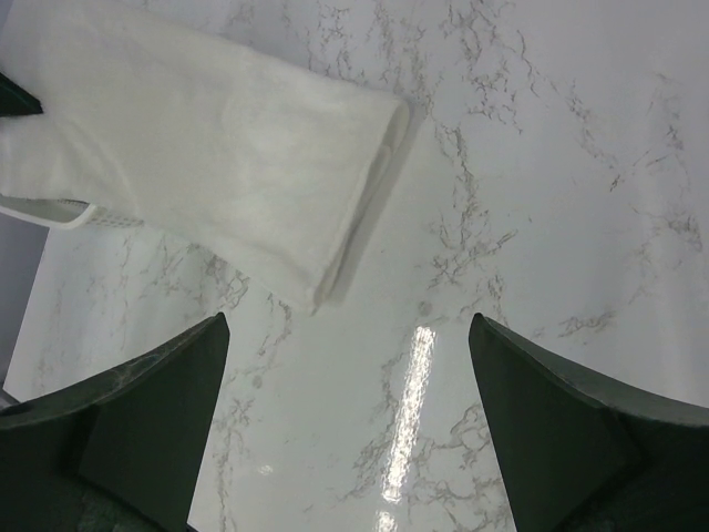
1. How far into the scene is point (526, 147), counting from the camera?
356mm
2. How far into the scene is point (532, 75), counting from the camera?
365mm
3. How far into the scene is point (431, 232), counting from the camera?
383mm
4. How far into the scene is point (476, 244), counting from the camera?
361mm
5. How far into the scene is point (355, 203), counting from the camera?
391mm
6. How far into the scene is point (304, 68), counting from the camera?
495mm
